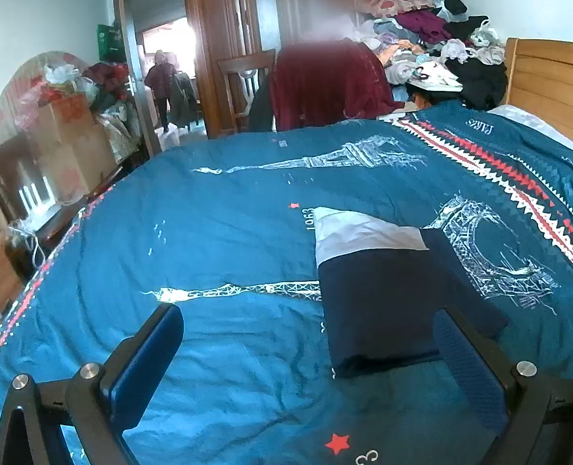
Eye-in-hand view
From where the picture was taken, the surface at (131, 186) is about 955 millimeters away.
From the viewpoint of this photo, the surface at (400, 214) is 656 millimeters away.
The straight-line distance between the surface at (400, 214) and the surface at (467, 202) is 188 millimeters.
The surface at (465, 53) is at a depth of 1226 millimeters.
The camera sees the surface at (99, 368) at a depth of 72 millimeters.
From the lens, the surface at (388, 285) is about 452 millimeters away.
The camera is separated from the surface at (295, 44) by 1416 millimeters.
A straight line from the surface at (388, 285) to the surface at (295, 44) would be 1486 millimeters long.
